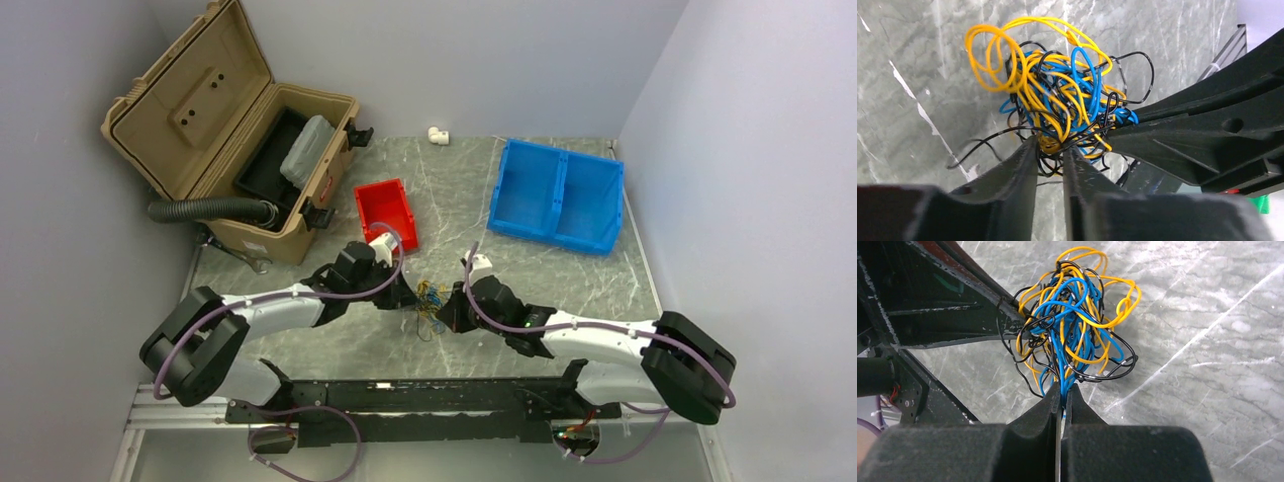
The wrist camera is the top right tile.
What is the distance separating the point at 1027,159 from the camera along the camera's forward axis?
0.107 meters

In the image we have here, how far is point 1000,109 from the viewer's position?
0.192m

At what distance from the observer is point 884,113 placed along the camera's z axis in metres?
0.142

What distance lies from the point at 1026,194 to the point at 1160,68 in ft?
0.990

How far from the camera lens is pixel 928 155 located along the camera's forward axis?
162mm

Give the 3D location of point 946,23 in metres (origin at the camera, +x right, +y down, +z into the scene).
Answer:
(-0.075, -0.059, 0.157)

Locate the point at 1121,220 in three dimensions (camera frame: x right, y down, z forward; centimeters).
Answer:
(0.6, 1.2, 3.2)

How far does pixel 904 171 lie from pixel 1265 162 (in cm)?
20.6

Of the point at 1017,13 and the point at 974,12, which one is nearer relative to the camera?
the point at 974,12

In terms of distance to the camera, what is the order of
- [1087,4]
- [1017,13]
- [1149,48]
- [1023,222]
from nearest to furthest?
[1023,222] < [1017,13] < [1087,4] < [1149,48]

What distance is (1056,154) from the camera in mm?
150

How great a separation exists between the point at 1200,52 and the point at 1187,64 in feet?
0.171

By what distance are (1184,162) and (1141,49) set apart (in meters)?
0.168

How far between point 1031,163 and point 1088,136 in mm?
57

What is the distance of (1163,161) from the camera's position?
0.612 feet

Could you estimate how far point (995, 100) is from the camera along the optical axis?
0.189m

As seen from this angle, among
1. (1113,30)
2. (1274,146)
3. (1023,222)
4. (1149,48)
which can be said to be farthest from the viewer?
(1149,48)

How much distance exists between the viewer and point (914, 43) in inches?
5.77

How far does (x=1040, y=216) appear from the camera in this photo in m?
0.238

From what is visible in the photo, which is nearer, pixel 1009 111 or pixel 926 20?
pixel 926 20

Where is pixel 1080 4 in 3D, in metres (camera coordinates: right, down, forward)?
(0.008, -0.102, 0.232)

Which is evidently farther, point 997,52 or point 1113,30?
point 1113,30

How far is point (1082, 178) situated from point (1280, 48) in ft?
0.412
